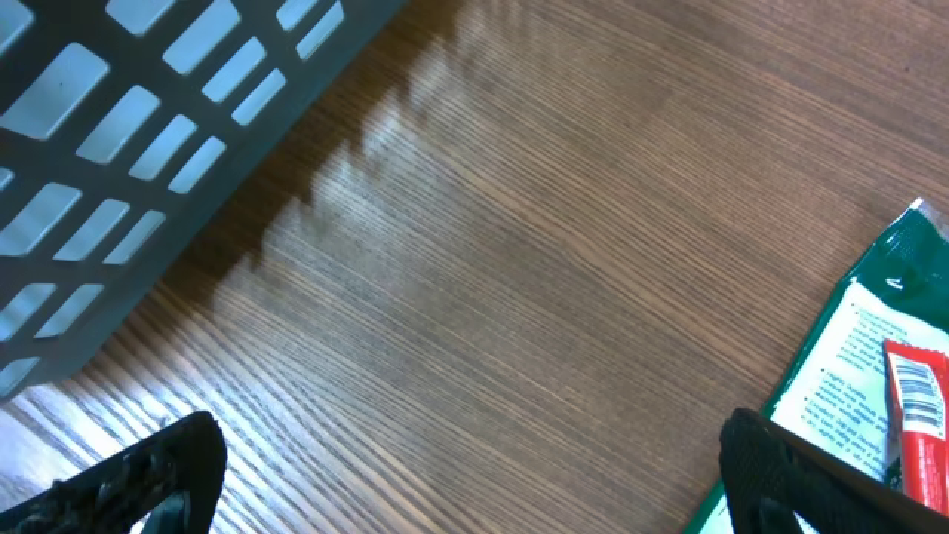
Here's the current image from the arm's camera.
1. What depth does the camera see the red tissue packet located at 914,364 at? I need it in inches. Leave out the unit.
7.9
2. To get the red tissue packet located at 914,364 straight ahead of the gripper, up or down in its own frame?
down
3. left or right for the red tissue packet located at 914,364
right
